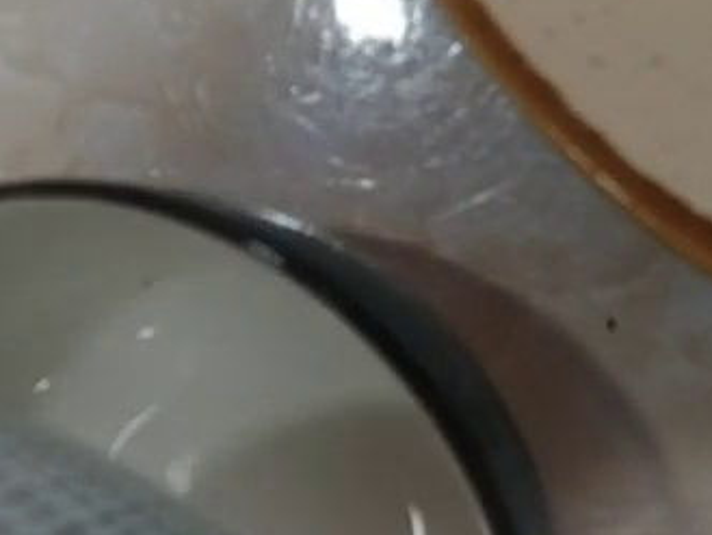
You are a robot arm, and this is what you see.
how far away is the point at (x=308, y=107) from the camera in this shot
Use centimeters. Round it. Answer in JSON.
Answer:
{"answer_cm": 18}
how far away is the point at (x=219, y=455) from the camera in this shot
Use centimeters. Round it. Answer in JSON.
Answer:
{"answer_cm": 18}
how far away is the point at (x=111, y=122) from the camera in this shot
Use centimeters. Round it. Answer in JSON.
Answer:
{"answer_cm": 19}
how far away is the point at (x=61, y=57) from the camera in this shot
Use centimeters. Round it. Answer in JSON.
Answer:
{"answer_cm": 19}
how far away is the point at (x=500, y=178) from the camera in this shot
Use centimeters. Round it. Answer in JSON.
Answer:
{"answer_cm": 17}
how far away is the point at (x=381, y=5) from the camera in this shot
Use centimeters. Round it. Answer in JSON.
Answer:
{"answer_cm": 17}
